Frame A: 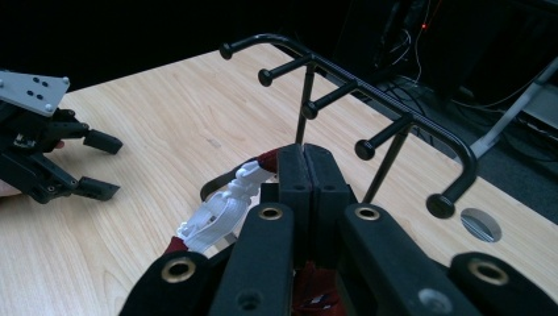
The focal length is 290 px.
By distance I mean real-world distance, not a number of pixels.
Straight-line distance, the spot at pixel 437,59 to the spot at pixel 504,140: 58 centimetres.
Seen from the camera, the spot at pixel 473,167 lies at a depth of 15 centimetres.
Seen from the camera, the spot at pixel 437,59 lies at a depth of 160 centimetres.
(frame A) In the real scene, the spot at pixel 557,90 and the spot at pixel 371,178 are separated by 136 centimetres, point to point.
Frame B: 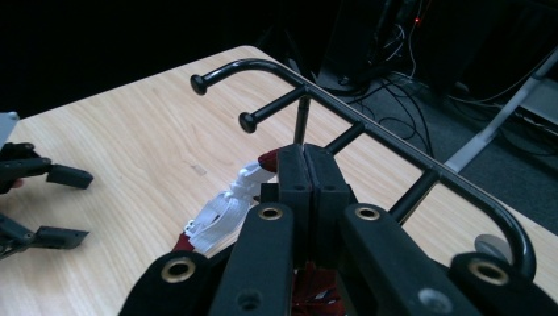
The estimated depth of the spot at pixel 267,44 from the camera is 147 centimetres.
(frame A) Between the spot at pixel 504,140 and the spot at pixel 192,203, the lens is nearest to the spot at pixel 192,203.
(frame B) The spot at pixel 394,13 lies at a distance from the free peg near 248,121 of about 173 centimetres.
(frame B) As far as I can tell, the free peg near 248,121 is 16 centimetres from the camera.
